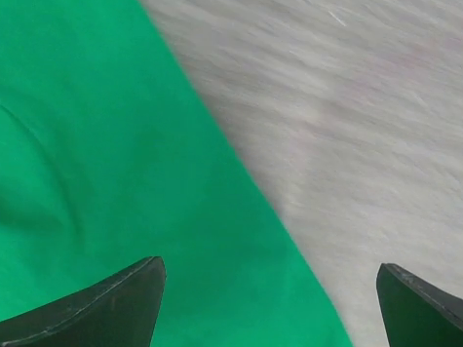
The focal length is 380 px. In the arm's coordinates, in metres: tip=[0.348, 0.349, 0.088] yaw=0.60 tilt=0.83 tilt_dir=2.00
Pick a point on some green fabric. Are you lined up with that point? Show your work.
Green fabric: at (99, 167)
Spot straight below the gripper: (249, 250)
Offset right in the picture ~ -0.076 m
Offset up in the picture ~ 0.043 m
Picture right, in the arm's axes = (cos(yaw), sin(yaw)) = (cos(0.60), sin(0.60)) = (0.825, 0.565)
Picture up, in the arm's axes = (-sin(yaw), cos(yaw)) = (-0.565, 0.825)
Move = offset right * picture right + offset up * picture up = -0.076 * (0.825, 0.565) + 0.043 * (-0.565, 0.825) = (-0.087, -0.007) m
Target = tip + move = (0.348, 0.349) + (-0.087, -0.007) = (0.261, 0.342) m
Distance to move = sqrt((-0.087)**2 + (-0.007)**2) = 0.087 m
Lined up (within 0.02 m)? 0.087 >= 0.02, so no
